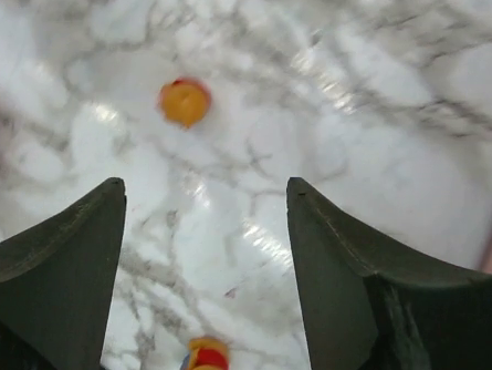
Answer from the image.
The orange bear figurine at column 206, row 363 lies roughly 19.7 centimeters from the fingertips.
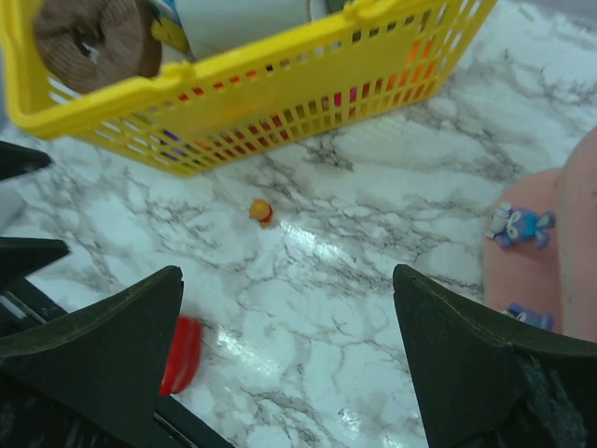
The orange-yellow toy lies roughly 31.3 centimeters from the fingertips.
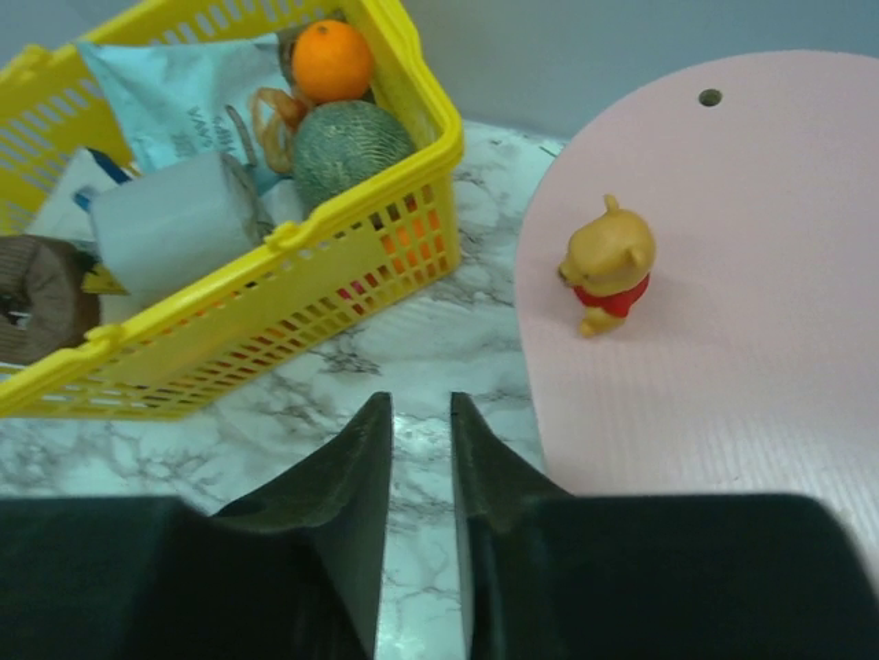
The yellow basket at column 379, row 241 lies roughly 32.9 centimeters from the fingertips.
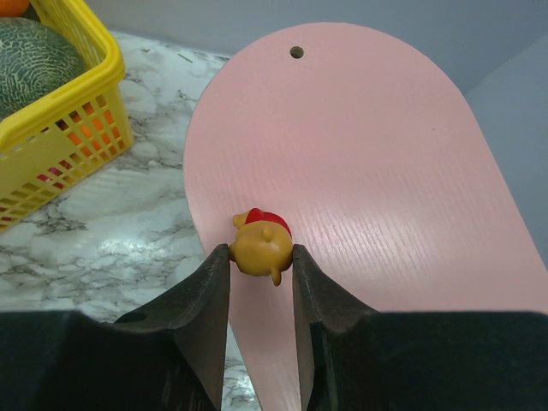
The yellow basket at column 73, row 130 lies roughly 32.3 centimeters from the fingertips.
